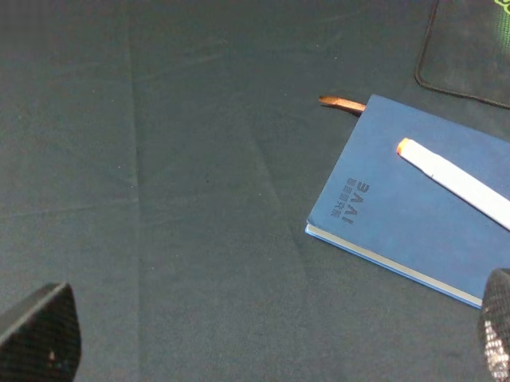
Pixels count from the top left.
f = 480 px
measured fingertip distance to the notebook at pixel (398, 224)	10.8 in
